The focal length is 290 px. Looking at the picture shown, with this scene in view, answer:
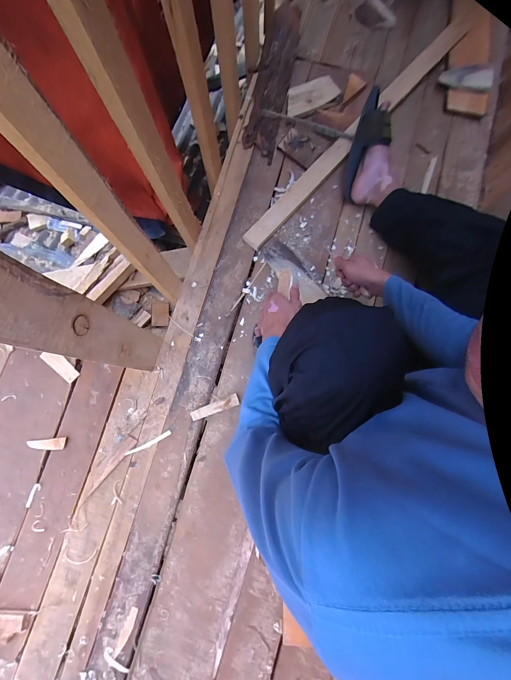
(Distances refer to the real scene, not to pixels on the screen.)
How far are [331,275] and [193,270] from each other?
37.7 cm

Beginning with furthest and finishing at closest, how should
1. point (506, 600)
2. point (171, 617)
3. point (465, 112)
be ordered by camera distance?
1. point (465, 112)
2. point (171, 617)
3. point (506, 600)

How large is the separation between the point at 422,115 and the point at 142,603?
1.458 meters

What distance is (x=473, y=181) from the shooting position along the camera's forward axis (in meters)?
0.805

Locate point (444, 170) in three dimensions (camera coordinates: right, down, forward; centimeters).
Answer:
(53.0, -47.5, 80.7)

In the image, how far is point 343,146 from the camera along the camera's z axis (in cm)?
78.2

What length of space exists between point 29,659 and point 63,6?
1177 millimetres

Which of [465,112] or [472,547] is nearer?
[472,547]

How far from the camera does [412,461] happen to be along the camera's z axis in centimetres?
17.8

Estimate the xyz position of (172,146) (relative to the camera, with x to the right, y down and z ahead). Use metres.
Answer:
(-0.252, -0.591, 0.877)

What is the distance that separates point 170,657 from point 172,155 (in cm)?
130.0

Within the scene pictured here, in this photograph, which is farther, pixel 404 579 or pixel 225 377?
pixel 225 377

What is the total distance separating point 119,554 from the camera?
0.691 metres

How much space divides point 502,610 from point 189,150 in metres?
1.669

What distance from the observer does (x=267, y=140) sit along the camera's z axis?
31.82 inches

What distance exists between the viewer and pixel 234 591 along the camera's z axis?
67.1 centimetres

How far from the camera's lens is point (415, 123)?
31.79 inches

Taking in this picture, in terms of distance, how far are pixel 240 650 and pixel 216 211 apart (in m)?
1.085

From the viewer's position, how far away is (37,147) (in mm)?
294

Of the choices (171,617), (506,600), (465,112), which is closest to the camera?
(506,600)

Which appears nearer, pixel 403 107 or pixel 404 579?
pixel 404 579

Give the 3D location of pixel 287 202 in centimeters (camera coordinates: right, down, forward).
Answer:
(8.8, -37.5, 78.5)

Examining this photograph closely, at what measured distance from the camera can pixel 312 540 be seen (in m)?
0.145
